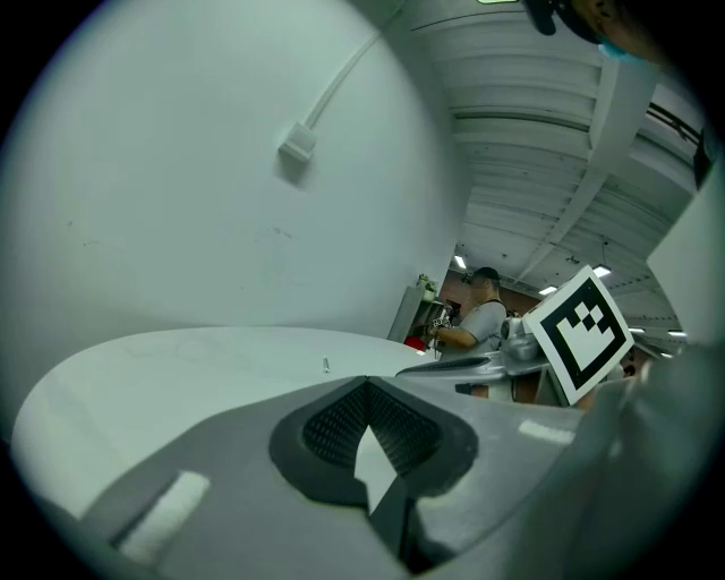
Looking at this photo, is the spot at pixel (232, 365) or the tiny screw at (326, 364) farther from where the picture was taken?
the tiny screw at (326, 364)
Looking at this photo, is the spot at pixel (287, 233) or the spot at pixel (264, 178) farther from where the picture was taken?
the spot at pixel (287, 233)
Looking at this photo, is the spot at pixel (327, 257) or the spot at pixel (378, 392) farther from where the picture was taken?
the spot at pixel (327, 257)
